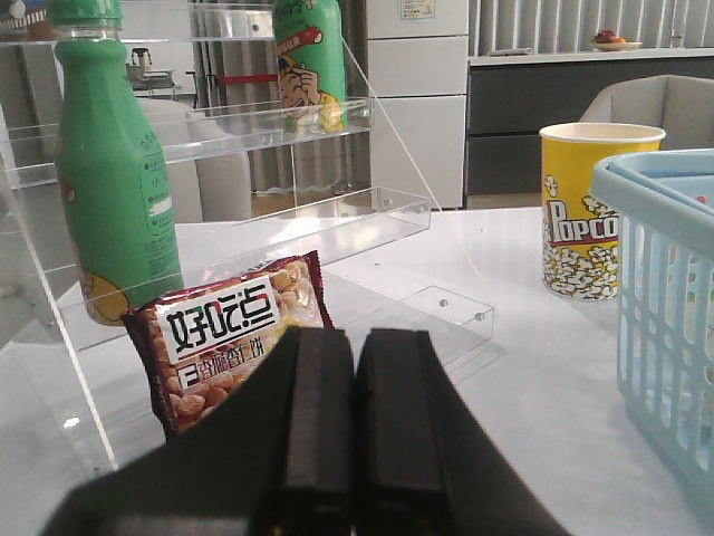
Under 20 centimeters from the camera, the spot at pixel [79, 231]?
nope

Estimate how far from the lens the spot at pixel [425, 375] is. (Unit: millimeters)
96 millimeters

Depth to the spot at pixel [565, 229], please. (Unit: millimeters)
582 millimeters

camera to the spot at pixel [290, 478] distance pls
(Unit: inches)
2.8 inches

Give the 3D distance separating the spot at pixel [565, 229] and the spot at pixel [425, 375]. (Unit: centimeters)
53.0 centimeters

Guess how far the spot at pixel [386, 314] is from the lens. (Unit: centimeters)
58.9 centimeters

